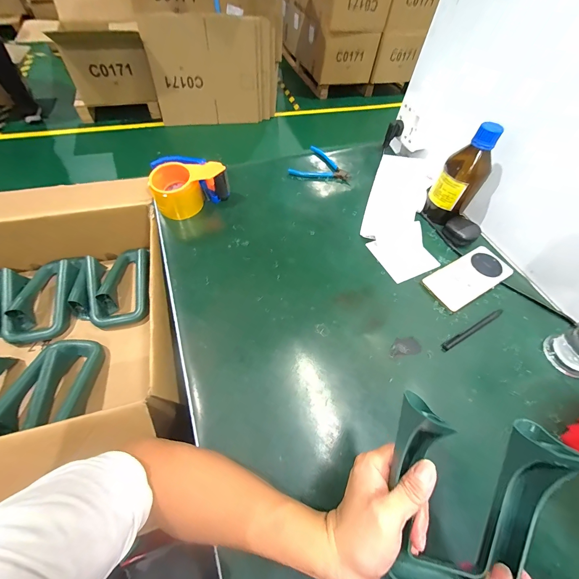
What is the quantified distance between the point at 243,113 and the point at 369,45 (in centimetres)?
114.9

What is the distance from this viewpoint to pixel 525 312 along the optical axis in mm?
470

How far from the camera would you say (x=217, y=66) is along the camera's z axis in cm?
184.8

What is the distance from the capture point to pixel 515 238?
0.539m

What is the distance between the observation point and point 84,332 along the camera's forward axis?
1.800 ft

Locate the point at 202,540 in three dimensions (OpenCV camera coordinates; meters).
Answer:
(-0.078, 0.224, 0.248)

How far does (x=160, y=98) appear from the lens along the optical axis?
1.947 metres

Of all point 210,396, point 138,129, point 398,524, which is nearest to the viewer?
point 398,524

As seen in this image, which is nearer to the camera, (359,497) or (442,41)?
(359,497)

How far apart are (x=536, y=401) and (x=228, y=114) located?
2.402 metres

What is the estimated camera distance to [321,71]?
2282mm

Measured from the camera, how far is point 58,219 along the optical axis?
55.0cm

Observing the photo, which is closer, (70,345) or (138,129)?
(70,345)

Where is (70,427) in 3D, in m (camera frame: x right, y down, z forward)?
(-0.272, 0.171, 0.343)

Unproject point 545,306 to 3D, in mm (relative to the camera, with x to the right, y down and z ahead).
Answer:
(446, 29, 482)

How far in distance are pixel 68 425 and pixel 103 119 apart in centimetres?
241.5

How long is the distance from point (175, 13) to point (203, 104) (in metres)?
0.477

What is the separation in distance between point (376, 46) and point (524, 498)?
2.904m

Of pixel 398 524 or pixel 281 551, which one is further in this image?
pixel 281 551

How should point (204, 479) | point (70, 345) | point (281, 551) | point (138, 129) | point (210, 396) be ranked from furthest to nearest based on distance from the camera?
point (138, 129)
point (70, 345)
point (210, 396)
point (204, 479)
point (281, 551)

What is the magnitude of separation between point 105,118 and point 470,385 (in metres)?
2.638

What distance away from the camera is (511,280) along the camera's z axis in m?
0.509

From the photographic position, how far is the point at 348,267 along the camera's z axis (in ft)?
1.664
